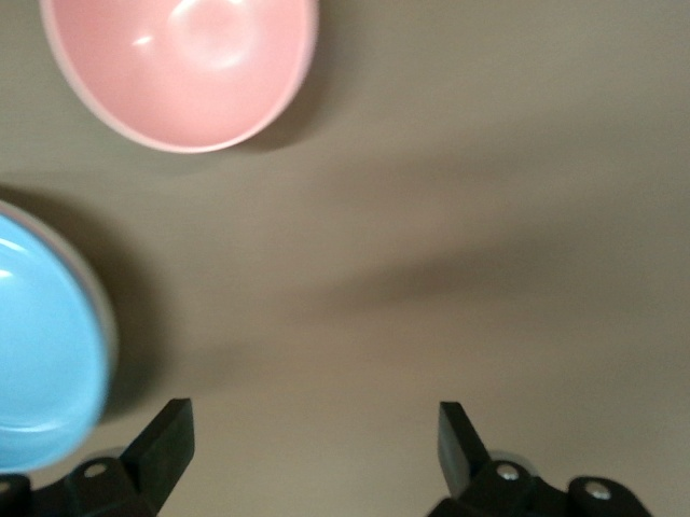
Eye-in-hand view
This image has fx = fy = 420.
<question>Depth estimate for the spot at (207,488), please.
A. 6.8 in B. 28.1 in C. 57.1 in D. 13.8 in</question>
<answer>D</answer>
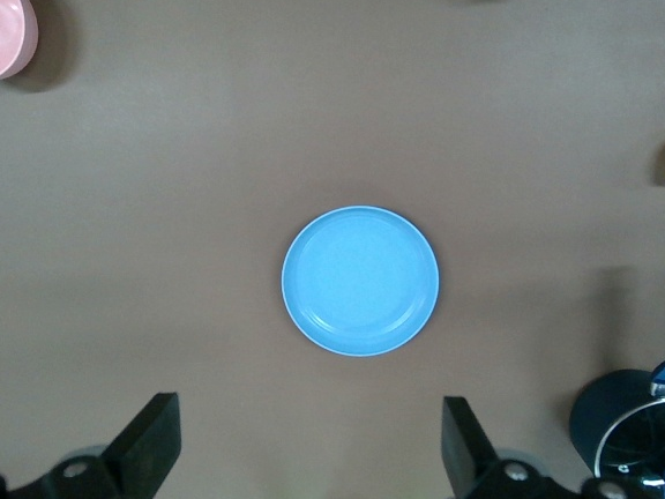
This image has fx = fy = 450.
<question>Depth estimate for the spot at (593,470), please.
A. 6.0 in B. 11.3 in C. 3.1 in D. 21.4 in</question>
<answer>D</answer>
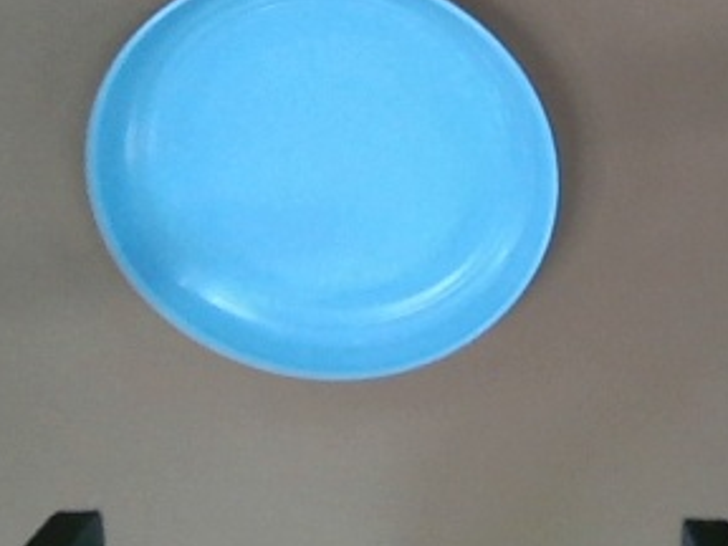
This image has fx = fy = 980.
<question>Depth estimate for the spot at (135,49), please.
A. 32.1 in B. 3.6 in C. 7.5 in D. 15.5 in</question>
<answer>D</answer>
